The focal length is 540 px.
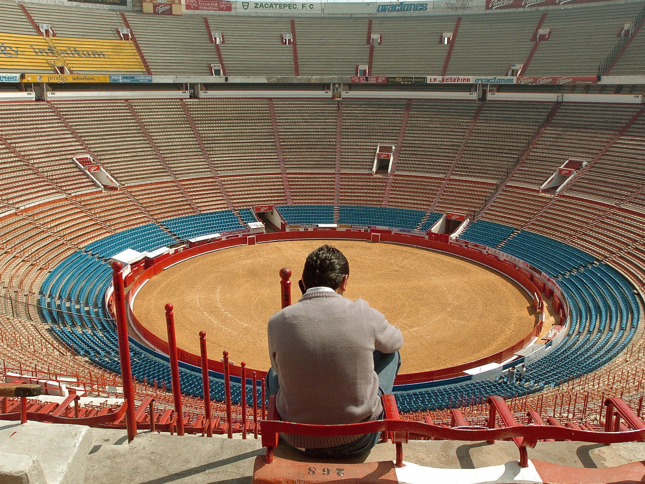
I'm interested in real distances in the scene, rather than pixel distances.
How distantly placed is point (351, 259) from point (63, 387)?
2048cm

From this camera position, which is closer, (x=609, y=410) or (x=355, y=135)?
(x=609, y=410)

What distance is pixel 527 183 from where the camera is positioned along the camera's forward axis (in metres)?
38.0

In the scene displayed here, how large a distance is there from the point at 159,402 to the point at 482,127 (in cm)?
3559

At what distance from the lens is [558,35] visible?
46295 millimetres

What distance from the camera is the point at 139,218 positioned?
35192 millimetres

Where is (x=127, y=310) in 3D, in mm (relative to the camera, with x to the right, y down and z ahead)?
(-9526, 3343, 25958)

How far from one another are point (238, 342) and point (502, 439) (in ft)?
61.1

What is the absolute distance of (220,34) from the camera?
50350 mm

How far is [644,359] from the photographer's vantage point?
18109 mm

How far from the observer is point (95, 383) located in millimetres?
16769

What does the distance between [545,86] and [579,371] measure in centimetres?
3254

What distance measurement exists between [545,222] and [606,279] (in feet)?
27.0

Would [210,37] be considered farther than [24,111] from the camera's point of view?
Yes

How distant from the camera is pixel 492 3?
51.1m

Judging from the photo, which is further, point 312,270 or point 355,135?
point 355,135

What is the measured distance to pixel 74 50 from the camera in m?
43.9

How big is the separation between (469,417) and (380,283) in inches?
587

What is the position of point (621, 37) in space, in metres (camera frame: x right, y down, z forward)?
(23.97, -16.37, 43.25)

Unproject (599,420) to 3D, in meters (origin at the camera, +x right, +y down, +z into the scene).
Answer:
(6.33, 4.07, 12.32)

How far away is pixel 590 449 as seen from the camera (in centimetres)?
516

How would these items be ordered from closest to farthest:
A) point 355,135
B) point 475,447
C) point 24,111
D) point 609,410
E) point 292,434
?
point 292,434, point 475,447, point 609,410, point 24,111, point 355,135

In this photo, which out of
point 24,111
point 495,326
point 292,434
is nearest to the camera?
point 292,434
